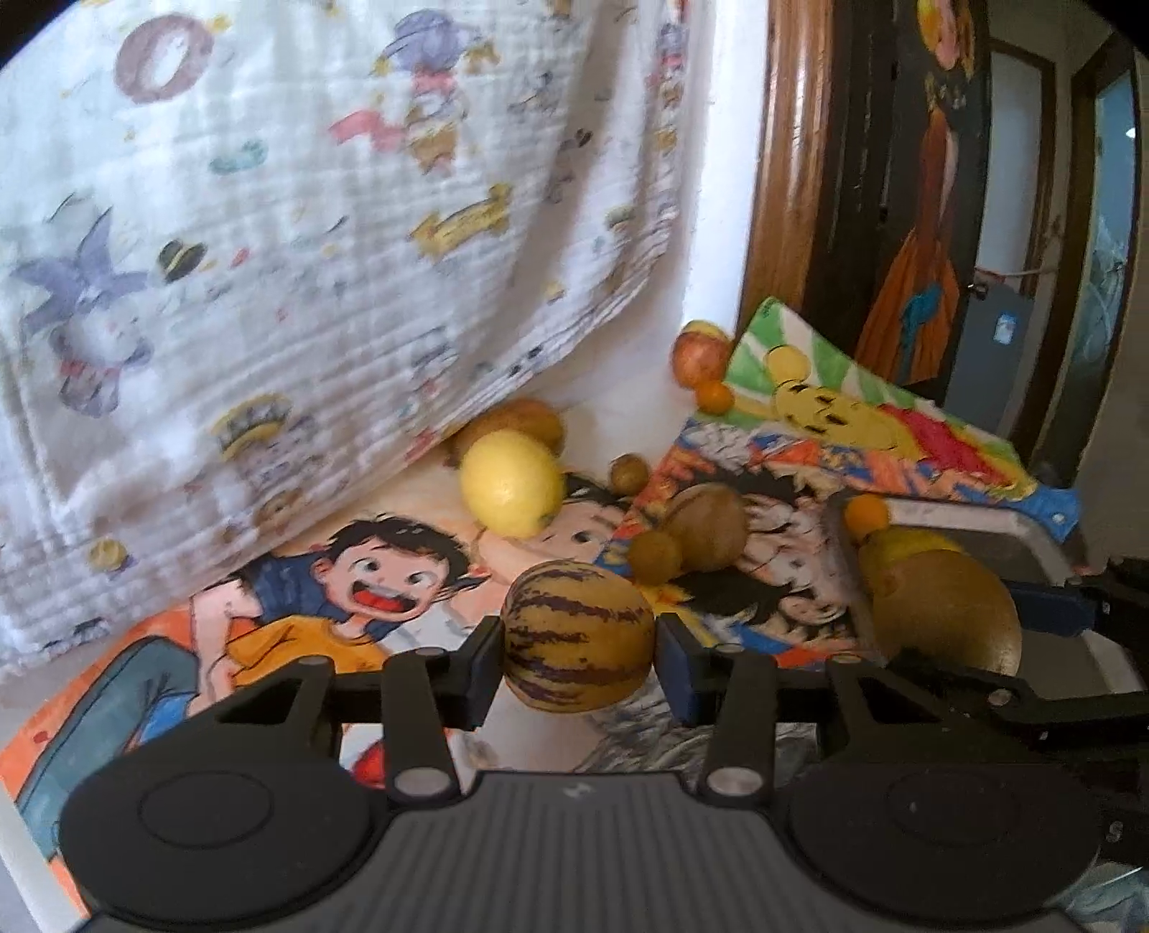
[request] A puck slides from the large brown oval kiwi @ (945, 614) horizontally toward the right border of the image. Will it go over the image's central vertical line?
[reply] no
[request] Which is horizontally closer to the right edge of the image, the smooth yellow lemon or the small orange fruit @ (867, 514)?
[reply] the small orange fruit
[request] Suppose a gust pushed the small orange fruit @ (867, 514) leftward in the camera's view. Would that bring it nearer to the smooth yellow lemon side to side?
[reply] yes
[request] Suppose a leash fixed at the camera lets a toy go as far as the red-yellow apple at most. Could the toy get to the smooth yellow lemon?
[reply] yes
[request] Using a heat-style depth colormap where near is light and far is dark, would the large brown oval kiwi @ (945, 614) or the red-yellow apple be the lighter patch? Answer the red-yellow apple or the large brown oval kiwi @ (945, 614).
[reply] the large brown oval kiwi
